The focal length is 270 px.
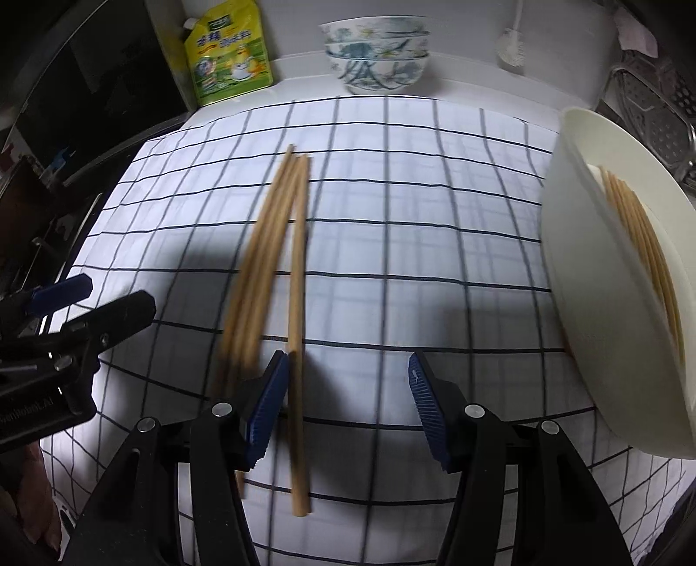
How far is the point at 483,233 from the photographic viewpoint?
15.4 cm

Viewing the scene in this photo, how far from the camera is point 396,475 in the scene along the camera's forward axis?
4.04 inches

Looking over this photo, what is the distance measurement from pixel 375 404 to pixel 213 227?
0.16 m

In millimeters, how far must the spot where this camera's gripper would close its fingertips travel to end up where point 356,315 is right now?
28

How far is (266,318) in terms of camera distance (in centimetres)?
13.9

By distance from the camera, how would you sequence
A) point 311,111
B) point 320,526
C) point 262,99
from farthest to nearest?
point 262,99
point 311,111
point 320,526

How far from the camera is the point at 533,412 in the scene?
10.8cm

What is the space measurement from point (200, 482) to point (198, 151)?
0.940 feet

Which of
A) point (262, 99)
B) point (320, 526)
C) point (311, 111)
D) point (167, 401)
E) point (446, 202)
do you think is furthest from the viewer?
point (262, 99)

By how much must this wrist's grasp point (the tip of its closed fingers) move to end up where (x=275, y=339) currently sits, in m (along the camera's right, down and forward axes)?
(-0.040, -0.014, 0.004)

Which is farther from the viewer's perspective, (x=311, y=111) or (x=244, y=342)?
(x=311, y=111)

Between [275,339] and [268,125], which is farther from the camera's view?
[268,125]

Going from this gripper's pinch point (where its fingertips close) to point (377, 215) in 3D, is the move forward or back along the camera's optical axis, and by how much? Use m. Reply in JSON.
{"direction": "forward", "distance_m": 0.034}

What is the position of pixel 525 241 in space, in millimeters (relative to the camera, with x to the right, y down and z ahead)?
(120, -38, 151)

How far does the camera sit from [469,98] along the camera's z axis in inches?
9.79

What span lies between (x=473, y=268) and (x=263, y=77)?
1.248 feet

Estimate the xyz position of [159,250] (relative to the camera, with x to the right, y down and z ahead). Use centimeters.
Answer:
(-14.8, -3.7, 16.8)

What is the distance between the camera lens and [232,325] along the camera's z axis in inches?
5.36

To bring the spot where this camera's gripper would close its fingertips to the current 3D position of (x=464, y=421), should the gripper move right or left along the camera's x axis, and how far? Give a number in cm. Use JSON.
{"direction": "right", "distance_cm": 3.4}

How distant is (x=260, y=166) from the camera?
194 millimetres

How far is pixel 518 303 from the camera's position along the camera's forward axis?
0.438 ft

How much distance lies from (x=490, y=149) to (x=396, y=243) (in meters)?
0.15

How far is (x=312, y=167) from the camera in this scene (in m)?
0.19

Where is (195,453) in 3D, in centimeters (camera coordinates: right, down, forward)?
(-4.1, 4.2, 5.4)

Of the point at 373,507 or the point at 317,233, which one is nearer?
the point at 373,507

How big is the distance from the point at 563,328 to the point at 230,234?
0.23m

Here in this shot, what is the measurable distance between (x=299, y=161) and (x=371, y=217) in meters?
0.08
